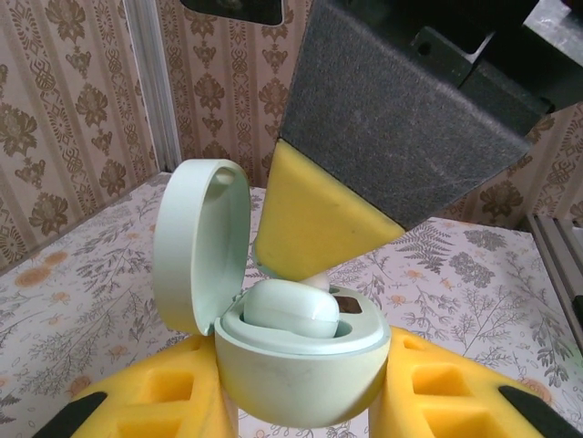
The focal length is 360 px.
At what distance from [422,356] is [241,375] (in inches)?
1.45

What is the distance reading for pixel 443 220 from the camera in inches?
23.63

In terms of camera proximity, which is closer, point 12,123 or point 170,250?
point 170,250

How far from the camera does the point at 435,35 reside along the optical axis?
0.080m

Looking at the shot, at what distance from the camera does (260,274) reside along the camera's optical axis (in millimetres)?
480

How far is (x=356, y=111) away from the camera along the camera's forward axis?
7.7cm

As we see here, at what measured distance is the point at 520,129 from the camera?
8.1 centimetres

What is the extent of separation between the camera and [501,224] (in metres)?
0.642

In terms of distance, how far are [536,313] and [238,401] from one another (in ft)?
1.549

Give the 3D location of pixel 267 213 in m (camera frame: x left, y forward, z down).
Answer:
(0.007, 0.089, -0.002)

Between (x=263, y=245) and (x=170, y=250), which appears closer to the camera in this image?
(x=170, y=250)

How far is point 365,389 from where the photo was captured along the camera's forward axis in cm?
6.7

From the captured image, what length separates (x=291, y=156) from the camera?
0.257 feet

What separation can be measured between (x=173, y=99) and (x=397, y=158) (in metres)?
0.753

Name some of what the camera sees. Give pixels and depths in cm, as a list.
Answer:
- charging case [301,366]: 6.2 cm

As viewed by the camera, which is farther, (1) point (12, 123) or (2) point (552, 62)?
(1) point (12, 123)

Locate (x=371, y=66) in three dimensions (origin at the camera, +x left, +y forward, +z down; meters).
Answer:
(-0.016, 0.075, -0.033)

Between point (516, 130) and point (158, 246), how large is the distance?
0.265ft
